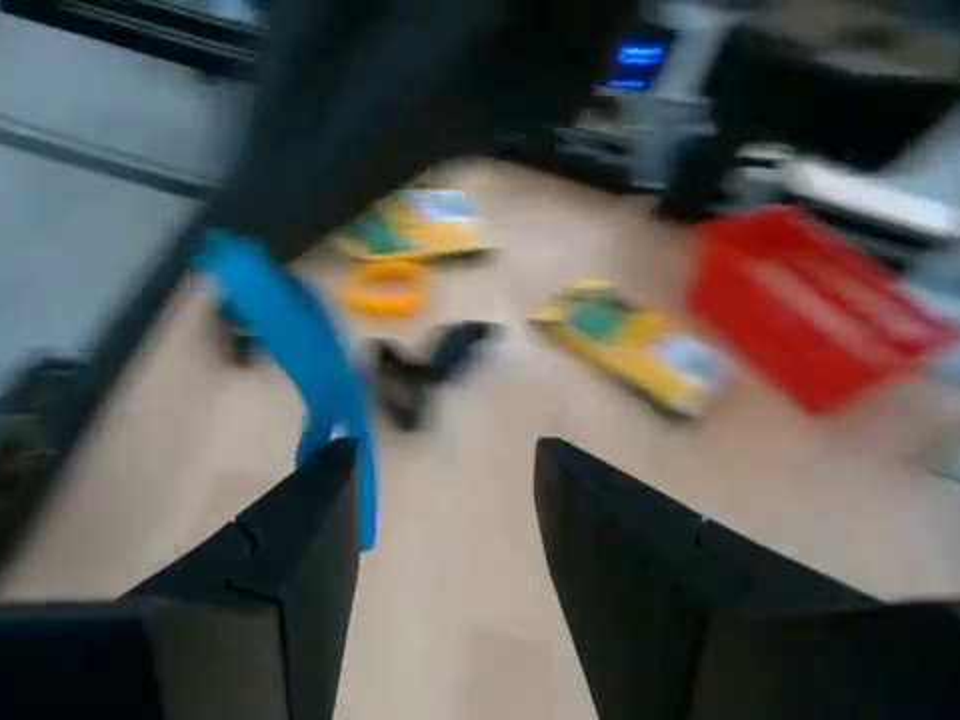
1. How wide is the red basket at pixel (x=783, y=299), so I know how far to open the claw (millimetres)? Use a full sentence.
The red basket at pixel (x=783, y=299) measures 149 millimetres across.
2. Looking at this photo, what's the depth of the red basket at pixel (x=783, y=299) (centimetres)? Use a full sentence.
Seen from the camera, the red basket at pixel (x=783, y=299) lies at a depth of 41.4 centimetres.
